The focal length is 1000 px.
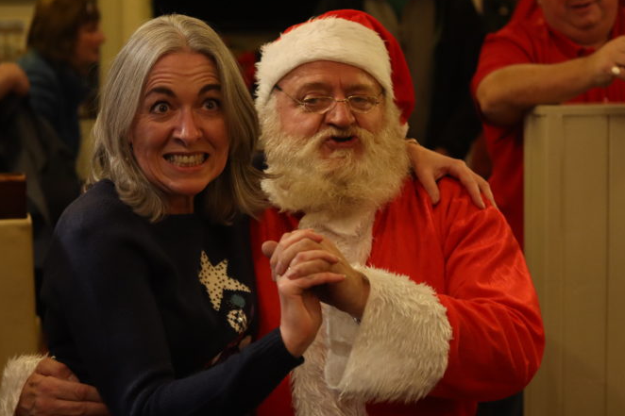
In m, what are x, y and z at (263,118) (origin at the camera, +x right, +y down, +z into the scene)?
(-0.10, -0.19, 2.07)

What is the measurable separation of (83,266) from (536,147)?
4.44 feet

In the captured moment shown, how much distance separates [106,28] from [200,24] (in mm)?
3793

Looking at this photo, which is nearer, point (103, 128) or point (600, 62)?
point (103, 128)

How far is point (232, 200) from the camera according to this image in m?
1.88

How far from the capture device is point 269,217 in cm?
201

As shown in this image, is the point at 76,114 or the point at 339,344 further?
the point at 76,114

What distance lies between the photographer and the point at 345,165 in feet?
6.33

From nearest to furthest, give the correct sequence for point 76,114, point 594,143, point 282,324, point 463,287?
point 282,324
point 463,287
point 594,143
point 76,114

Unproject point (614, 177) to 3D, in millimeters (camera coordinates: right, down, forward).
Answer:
(741, -74, 2464)

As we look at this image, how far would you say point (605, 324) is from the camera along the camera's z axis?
2.49 m

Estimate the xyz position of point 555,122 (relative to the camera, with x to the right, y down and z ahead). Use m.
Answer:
(0.60, -0.21, 2.48)

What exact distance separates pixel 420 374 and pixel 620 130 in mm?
1051

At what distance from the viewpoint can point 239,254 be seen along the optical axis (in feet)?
6.15

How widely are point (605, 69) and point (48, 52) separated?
7.47 ft

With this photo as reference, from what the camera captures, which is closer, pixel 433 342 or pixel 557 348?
pixel 433 342

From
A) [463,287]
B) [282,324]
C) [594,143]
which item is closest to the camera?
[282,324]

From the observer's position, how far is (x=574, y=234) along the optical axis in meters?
2.48

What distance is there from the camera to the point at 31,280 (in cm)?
213

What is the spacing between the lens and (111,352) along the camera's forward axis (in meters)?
1.57

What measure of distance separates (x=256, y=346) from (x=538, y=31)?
167 centimetres

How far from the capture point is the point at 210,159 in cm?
178

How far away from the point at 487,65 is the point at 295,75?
0.95 meters
